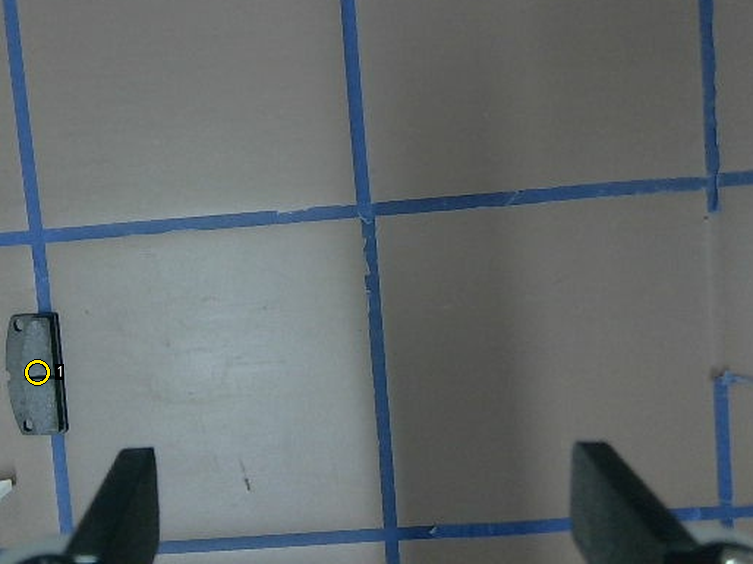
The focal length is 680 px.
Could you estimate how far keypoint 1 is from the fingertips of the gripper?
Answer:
The gap is 39.6 centimetres.
